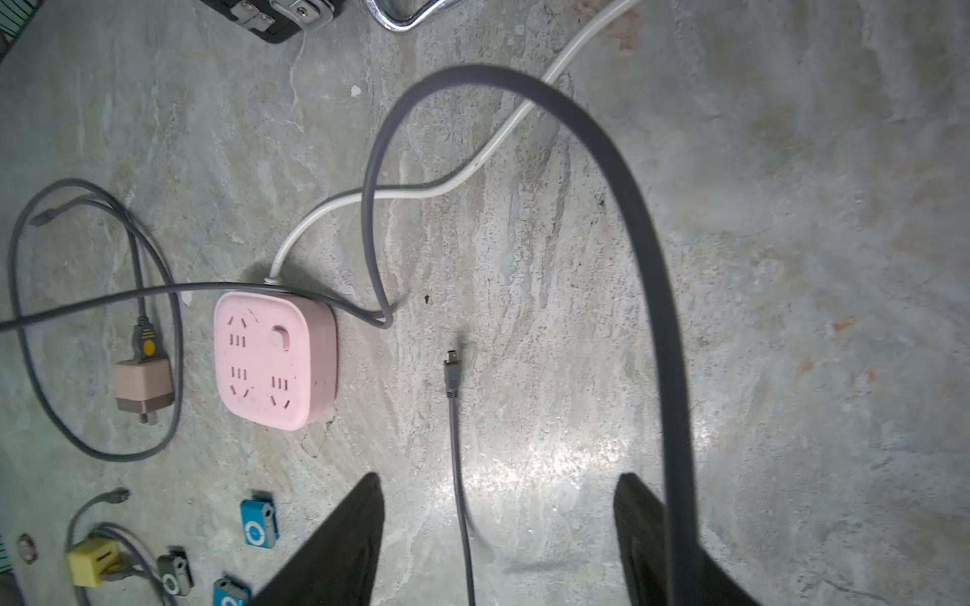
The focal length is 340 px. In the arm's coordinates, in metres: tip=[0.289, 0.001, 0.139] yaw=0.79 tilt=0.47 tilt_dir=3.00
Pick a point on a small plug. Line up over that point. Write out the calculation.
Small plug: at (451, 368)
Where the gripper would land: (555, 362)
Error right in the picture ~ -0.075 m
Error up in the picture ~ -0.010 m
Picture right, in the arm's axes = (cos(yaw), sin(yaw)) = (cos(0.79), sin(0.79)) = (0.704, 0.710)
Picture up, in the arm's axes = (-sin(yaw), cos(yaw)) = (-0.710, 0.704)
Move = error right * picture right + error up * picture up = -0.075 * (0.704, 0.710) + (-0.010) * (-0.710, 0.704) = (-0.046, -0.060) m
Goal = tip + move = (0.289, 0.001) + (-0.046, -0.060) = (0.243, -0.059) m
Distance to move = sqrt((-0.046)**2 + (-0.060)**2) = 0.076 m
Already lined up (within 0.02 m)? 0.076 >= 0.02, so no
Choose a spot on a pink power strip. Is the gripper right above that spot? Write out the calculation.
Pink power strip: at (276, 359)
Where the gripper would land: (555, 362)
Error right in the picture ~ -0.209 m
Error up in the picture ~ -0.009 m
Picture right, in the arm's axes = (cos(yaw), sin(yaw)) = (cos(0.79), sin(0.79)) = (0.704, 0.710)
Picture up, in the arm's axes = (-sin(yaw), cos(yaw)) = (-0.710, 0.704)
Move = error right * picture right + error up * picture up = -0.209 * (0.704, 0.710) + (-0.009) * (-0.710, 0.704) = (-0.141, -0.155) m
Goal = tip + move = (0.289, 0.001) + (-0.141, -0.155) = (0.148, -0.154) m
Distance to move = sqrt((-0.141)**2 + (-0.155)**2) = 0.210 m
Lined up (within 0.02 m)? 0.210 >= 0.02, so no
